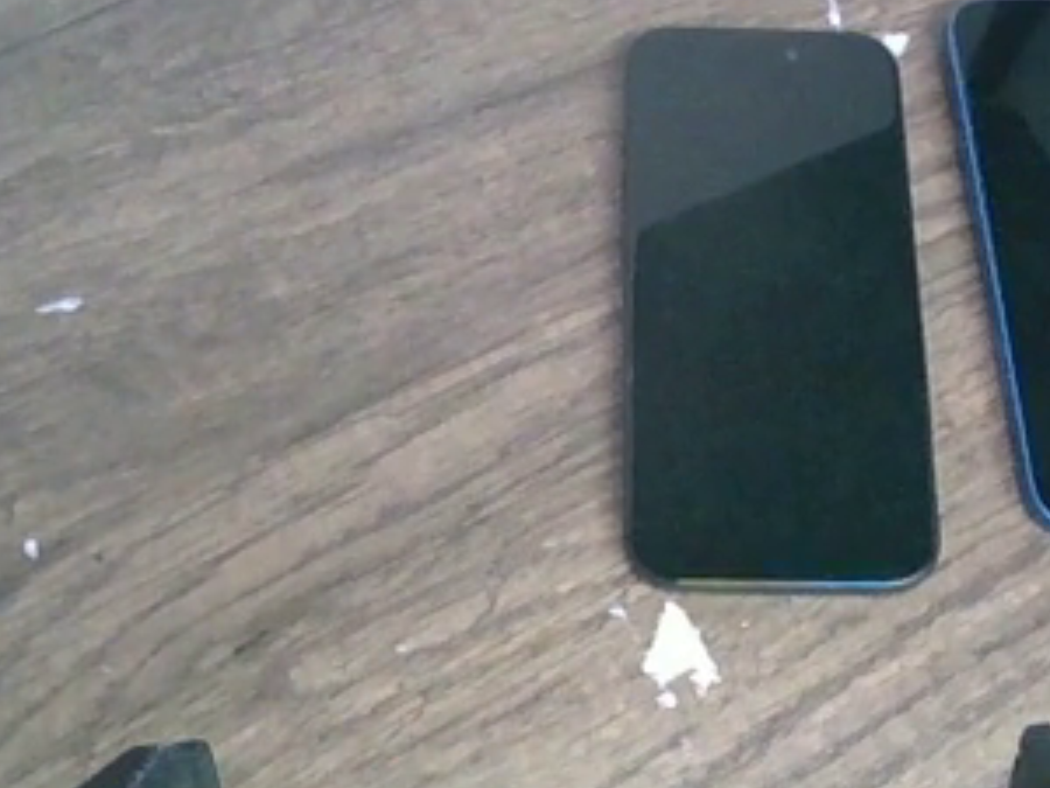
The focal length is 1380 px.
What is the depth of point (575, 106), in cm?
36.0
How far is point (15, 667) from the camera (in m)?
0.29
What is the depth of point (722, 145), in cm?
34.7
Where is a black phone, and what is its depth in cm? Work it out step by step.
Position in the image: (778, 376)
Endpoints: (628, 310), (919, 306)
Size in pixels = sqrt((919 - 628)^2 + (310 - 306)^2) = 291 px
Physical size: about 7.0 cm
Distance = focal length * physical size / size in pixels = 1380 * 7.0 / 291 = 33.2 cm
